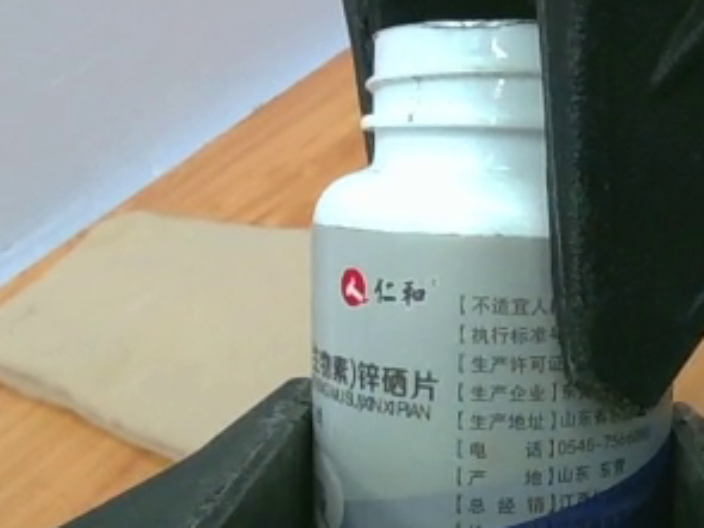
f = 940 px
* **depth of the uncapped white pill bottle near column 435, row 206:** 0.107 metres
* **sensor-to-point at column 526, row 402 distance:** 0.105 metres
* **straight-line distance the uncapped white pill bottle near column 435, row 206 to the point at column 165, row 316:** 0.414 metres
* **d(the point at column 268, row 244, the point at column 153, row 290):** 0.068 metres
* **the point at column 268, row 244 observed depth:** 0.521 metres
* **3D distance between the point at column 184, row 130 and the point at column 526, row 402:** 0.674 metres
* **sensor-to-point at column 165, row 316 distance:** 0.507 metres
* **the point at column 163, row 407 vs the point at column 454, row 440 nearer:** The point at column 454, row 440
